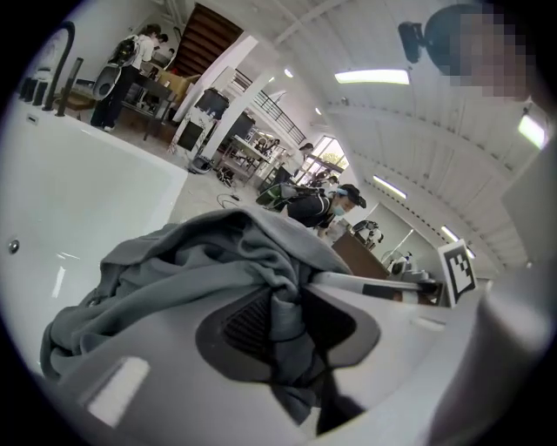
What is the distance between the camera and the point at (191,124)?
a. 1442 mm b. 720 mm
a.
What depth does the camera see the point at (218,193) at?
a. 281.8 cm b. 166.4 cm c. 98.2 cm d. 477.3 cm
b.
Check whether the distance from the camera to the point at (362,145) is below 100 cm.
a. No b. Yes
a.
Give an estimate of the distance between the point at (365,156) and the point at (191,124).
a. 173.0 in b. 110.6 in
a.
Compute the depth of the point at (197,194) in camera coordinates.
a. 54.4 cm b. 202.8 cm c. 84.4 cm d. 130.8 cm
d.
